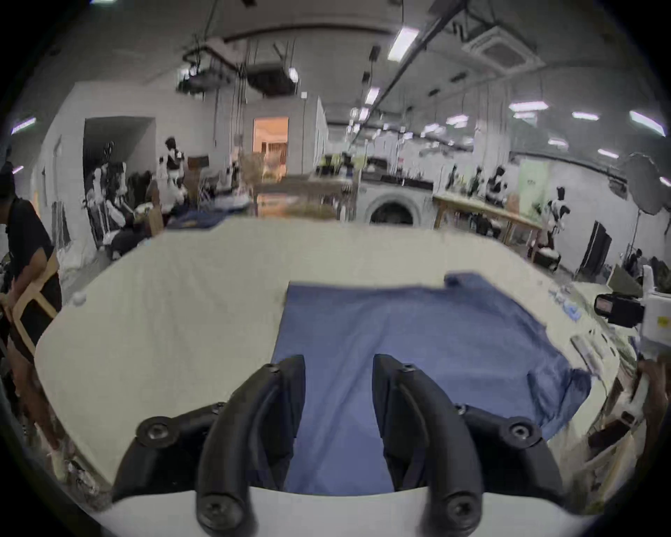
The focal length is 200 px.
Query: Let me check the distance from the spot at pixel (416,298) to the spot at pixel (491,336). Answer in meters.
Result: 0.20 m
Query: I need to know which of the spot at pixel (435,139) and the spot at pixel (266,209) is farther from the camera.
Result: the spot at pixel (435,139)
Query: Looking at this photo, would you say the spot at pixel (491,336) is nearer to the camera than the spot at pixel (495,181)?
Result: yes
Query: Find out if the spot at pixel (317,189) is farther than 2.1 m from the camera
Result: no
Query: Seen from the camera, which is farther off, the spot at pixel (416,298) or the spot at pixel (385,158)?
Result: the spot at pixel (385,158)
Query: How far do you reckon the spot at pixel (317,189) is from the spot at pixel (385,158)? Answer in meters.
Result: 6.76 m
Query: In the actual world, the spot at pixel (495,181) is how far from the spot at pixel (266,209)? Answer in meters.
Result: 4.42 m
